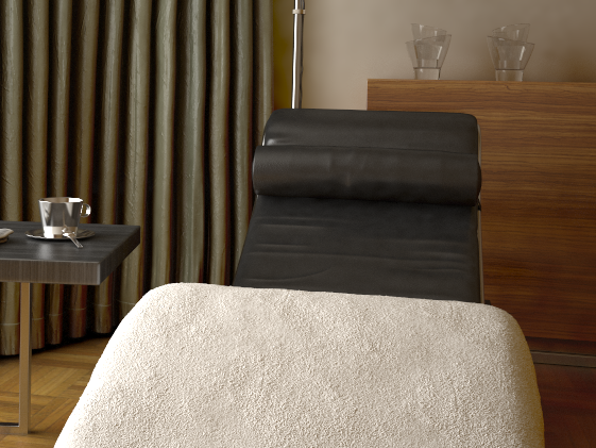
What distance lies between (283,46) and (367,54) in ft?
1.05

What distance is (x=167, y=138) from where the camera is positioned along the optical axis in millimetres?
3142

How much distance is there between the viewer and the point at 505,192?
3.07 m

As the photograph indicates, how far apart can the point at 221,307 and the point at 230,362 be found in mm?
153

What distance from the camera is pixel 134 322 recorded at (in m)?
1.42

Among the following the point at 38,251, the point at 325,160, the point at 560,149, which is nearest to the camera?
the point at 38,251

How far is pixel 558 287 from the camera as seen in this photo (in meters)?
3.09

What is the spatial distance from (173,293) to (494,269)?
1.79 m

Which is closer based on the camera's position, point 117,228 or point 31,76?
point 117,228

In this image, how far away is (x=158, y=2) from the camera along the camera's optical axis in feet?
10.2

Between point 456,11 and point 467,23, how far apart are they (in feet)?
0.21

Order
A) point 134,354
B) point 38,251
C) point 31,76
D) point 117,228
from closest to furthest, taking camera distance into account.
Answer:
1. point 134,354
2. point 38,251
3. point 117,228
4. point 31,76

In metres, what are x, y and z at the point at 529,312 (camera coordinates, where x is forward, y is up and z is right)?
(3.11, -0.28, 0.73)

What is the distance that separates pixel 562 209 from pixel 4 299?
1.76 meters

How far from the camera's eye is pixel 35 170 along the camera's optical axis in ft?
9.40

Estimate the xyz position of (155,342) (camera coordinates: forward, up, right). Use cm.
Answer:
(138, -17, -21)

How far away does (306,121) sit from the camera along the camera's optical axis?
2565 mm

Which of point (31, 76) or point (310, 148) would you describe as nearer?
point (310, 148)

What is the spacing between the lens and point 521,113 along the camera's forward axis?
3032mm

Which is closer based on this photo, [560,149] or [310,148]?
[310,148]

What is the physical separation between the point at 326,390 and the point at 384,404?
0.08 meters

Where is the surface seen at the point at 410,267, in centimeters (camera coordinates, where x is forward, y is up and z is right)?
(225, -10, 26)

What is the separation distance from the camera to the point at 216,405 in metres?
1.25
